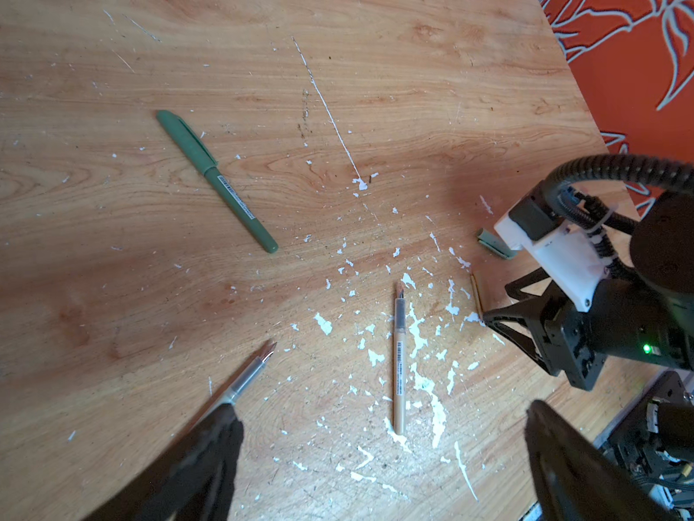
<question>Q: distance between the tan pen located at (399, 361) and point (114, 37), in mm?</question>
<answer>361 mm</answer>
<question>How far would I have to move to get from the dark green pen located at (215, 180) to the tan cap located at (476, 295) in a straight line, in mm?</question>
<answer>282 mm</answer>
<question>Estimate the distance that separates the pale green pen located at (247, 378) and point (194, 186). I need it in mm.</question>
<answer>152 mm</answer>
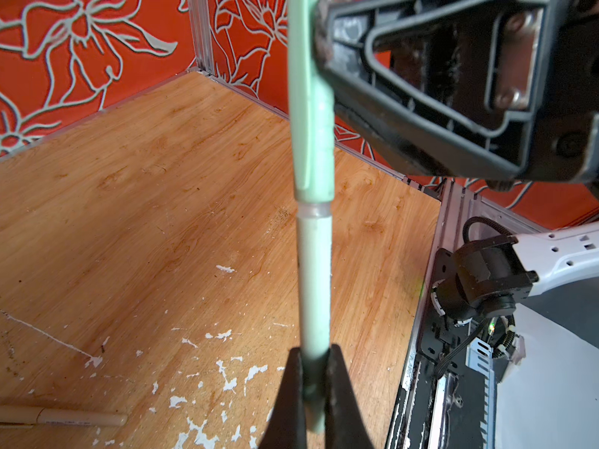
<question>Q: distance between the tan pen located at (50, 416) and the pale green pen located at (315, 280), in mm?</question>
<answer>370 mm</answer>
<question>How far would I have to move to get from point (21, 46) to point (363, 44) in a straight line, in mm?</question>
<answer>626 mm</answer>
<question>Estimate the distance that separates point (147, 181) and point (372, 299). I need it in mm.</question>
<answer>435 mm</answer>
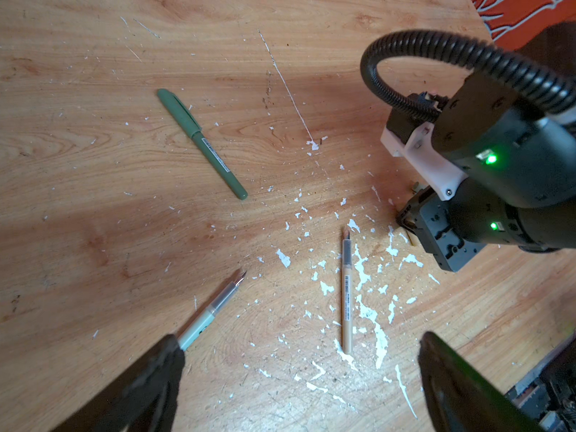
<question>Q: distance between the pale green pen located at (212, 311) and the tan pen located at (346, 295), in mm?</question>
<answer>136 mm</answer>
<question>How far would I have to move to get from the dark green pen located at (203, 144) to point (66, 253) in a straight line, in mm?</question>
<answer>146 mm</answer>
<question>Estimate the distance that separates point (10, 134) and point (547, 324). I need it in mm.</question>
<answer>673 mm</answer>
